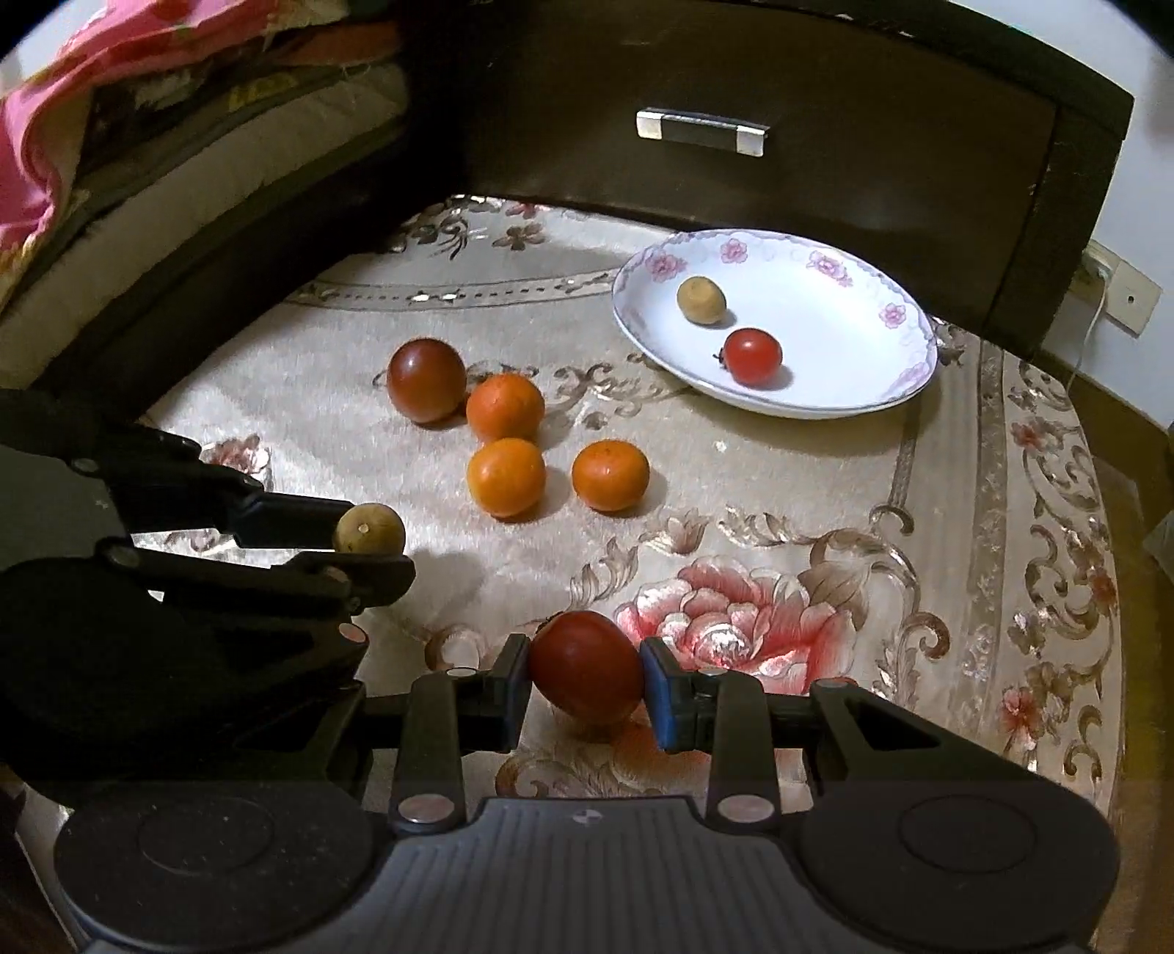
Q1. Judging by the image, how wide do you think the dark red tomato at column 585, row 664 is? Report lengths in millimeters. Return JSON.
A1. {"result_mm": 31}

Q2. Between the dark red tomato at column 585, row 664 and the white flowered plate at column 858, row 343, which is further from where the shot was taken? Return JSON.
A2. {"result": "white flowered plate"}

